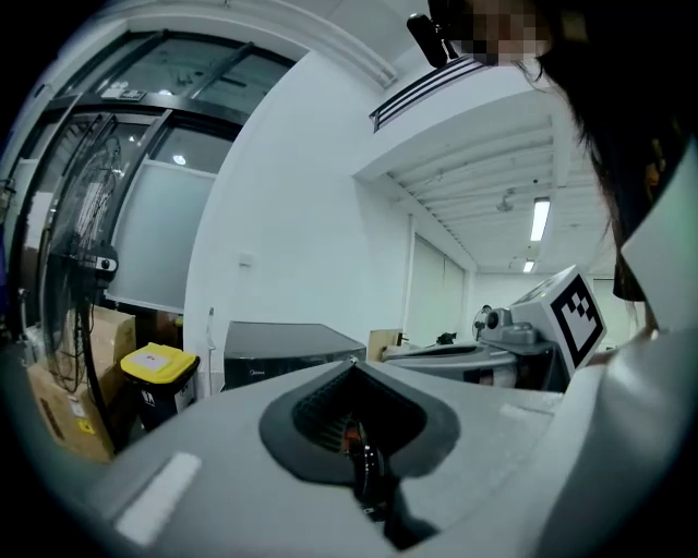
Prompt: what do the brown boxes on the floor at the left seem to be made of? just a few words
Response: brown cardboard

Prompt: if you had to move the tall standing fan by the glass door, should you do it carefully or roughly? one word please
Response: carefully

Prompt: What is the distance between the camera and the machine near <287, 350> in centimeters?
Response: 57 cm

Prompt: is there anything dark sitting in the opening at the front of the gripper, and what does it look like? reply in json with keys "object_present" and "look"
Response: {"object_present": true, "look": "small, dark and shiny with a bit of red-orange"}

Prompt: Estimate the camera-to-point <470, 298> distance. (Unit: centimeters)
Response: 444 cm

